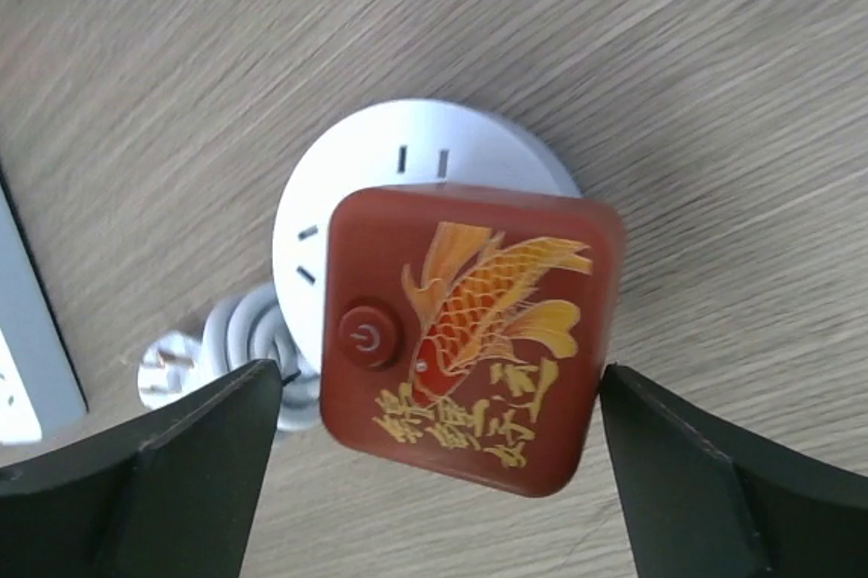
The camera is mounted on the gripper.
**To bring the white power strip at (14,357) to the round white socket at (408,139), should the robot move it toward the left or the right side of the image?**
right

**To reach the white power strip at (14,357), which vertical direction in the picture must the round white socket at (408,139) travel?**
down

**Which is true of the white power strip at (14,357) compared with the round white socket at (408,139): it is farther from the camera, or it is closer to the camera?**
farther

